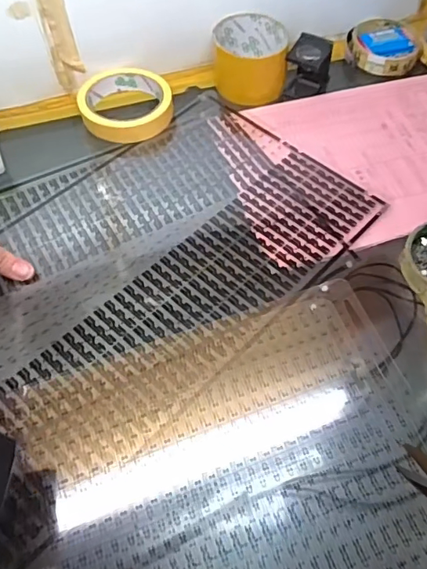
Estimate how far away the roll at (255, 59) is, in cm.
53.0
